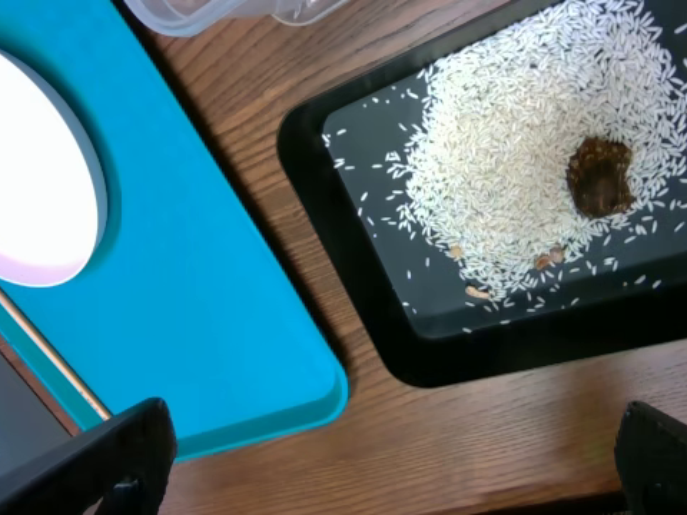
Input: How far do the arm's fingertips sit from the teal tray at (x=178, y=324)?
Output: 13.2 in.
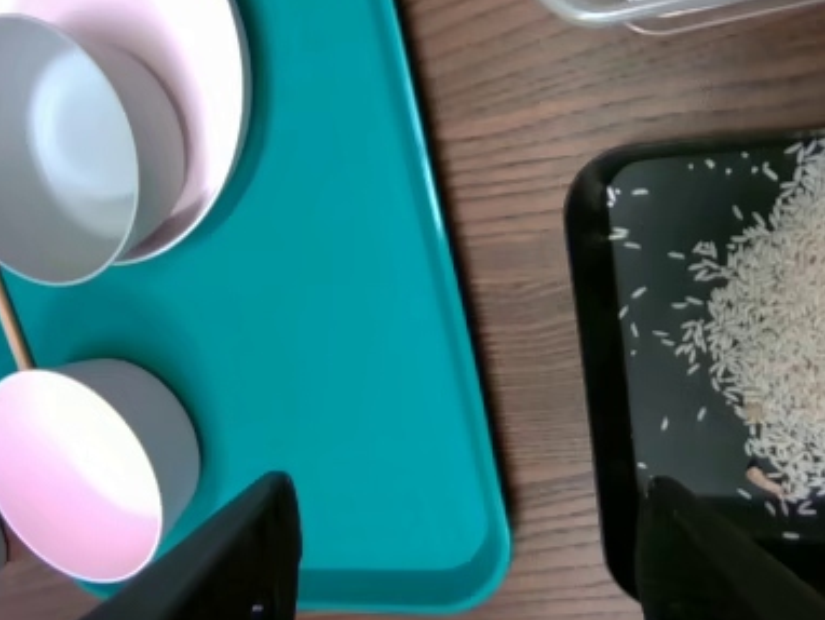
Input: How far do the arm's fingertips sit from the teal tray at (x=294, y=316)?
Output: 10.5 in.
